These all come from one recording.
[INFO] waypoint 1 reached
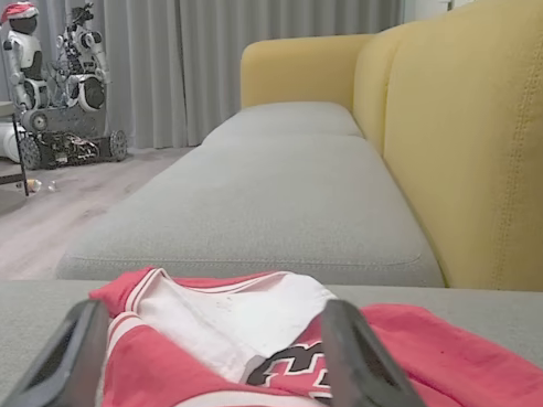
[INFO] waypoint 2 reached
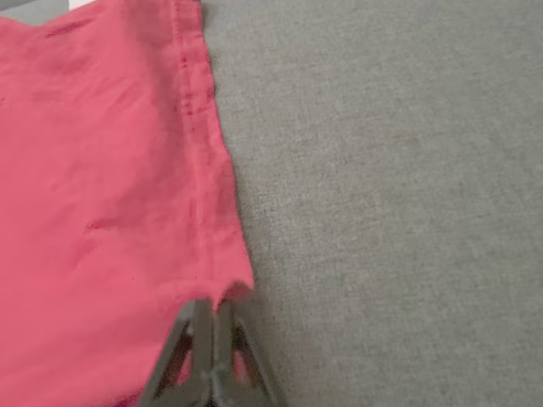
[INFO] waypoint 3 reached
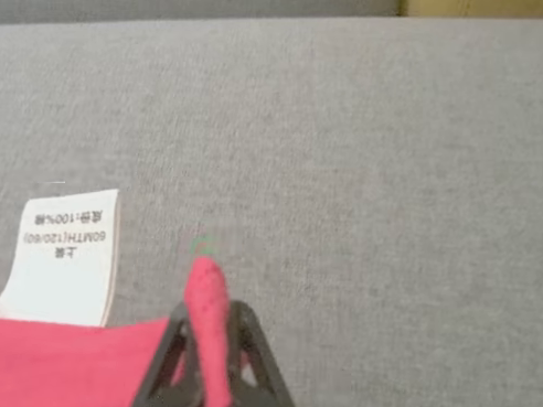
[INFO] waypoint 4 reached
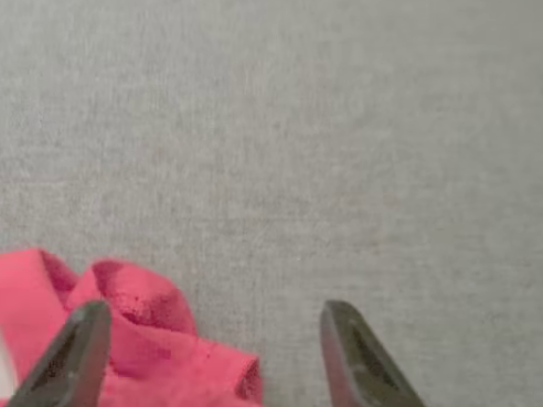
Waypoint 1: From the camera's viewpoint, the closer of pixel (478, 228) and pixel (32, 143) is pixel (478, 228).
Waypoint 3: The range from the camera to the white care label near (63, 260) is 7.7 in.
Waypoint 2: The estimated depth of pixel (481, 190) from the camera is 8.3 in.
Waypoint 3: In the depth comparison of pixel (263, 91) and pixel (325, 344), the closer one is pixel (325, 344).
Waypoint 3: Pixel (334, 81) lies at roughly 10.4 in from the camera.
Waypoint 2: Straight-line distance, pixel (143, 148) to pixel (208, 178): 1.2 in.
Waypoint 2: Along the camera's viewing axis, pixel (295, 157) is 9.2 in out.
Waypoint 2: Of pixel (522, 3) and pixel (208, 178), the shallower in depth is pixel (208, 178).
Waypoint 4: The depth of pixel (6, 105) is 8.5 in.
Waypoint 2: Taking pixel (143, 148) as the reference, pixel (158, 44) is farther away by 2.4 in.
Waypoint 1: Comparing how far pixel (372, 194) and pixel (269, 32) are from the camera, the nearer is pixel (372, 194).
